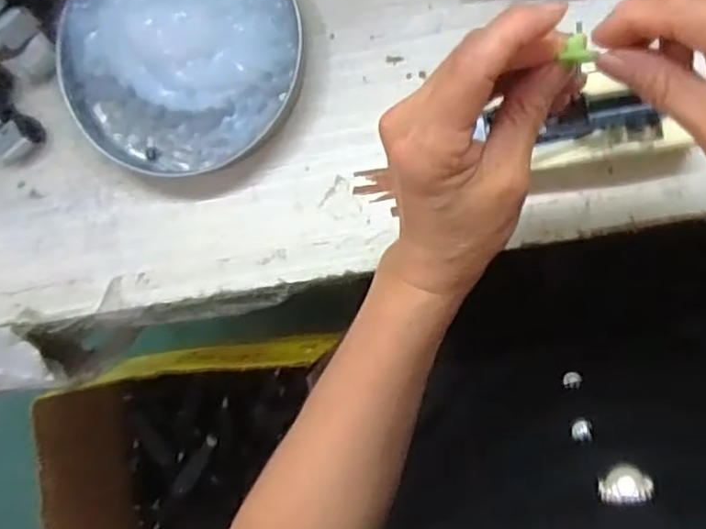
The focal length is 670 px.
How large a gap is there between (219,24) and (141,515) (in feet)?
2.384

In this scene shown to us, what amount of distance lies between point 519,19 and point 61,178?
0.319m

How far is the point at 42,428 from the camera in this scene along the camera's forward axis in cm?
75.8

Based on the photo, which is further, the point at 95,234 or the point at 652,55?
the point at 95,234

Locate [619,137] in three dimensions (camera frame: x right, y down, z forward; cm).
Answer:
(13.8, -6.6, 32.9)

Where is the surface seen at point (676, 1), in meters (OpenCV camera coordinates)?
(0.105, -0.086, 0.202)

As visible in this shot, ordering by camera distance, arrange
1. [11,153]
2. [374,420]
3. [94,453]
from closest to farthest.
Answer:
1. [374,420]
2. [11,153]
3. [94,453]

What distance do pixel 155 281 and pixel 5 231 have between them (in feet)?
0.345

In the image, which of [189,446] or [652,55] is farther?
[189,446]

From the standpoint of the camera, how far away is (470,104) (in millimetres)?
228

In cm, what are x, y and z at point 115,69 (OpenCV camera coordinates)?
(-13.7, -11.5, 41.3)

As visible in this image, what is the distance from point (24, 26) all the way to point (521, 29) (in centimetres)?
33.1

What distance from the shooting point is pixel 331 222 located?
0.394 metres

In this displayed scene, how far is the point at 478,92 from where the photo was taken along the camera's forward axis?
22.7 centimetres

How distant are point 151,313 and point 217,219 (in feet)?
0.247

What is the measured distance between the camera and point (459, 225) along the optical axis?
10.07 inches

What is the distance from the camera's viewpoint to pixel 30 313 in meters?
0.451

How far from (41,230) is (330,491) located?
25.2 cm

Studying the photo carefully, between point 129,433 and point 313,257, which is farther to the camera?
point 129,433

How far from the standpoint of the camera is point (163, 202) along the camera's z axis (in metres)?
0.421

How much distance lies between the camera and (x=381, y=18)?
386 millimetres

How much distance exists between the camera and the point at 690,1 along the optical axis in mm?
199

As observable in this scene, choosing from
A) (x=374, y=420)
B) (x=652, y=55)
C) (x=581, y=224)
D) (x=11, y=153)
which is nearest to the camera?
(x=652, y=55)
